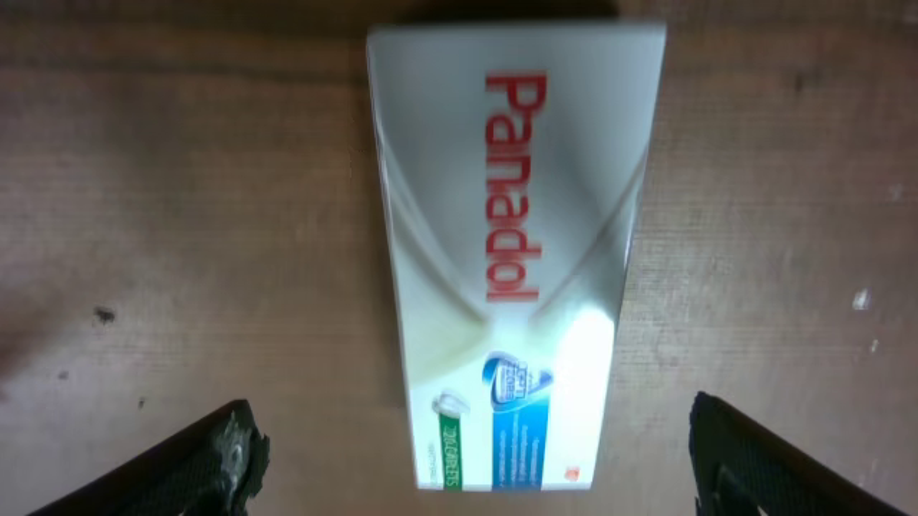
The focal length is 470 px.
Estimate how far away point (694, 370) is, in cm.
14.4
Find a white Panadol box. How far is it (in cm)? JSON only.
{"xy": [514, 102], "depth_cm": 8.4}
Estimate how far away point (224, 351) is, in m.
0.14
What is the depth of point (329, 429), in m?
0.16
